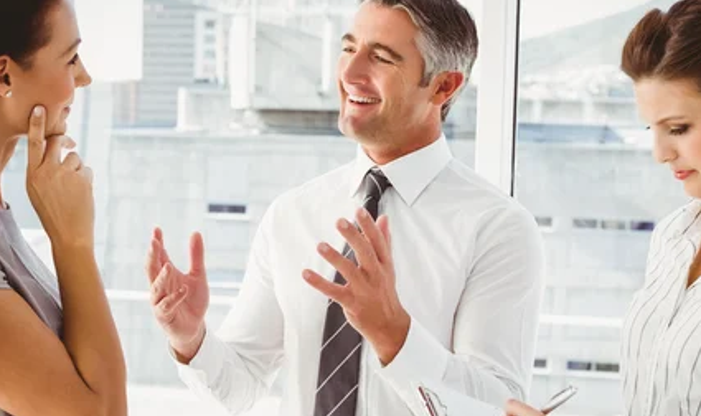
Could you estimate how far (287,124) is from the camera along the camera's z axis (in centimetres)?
305

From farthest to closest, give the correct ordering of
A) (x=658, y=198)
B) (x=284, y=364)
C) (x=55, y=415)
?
(x=658, y=198) → (x=284, y=364) → (x=55, y=415)

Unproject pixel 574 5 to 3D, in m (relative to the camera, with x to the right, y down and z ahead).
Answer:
(0.60, -0.54, 2.85)

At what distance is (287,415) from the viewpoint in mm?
2163

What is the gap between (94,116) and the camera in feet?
10.4

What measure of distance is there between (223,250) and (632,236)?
3.80 feet

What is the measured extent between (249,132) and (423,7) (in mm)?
985

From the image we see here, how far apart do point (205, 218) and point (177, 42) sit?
0.52m

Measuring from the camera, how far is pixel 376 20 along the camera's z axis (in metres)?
2.23

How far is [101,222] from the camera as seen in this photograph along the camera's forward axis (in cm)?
319

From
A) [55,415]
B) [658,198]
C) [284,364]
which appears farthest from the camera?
[658,198]

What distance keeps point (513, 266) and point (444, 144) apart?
33 cm

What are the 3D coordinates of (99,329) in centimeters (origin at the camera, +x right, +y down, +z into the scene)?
(-40, 19, 169)

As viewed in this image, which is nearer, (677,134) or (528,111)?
(677,134)

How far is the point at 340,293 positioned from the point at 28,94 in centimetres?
60

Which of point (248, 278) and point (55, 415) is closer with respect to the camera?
point (55, 415)

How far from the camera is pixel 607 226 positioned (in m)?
2.89

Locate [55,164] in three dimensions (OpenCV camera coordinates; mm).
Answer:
(-488, -72, 1777)

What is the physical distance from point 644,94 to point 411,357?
0.59 m

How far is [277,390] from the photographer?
3.12 meters

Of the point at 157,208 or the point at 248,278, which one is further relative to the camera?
the point at 157,208

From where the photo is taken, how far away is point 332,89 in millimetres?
3018

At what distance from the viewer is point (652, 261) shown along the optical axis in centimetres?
199
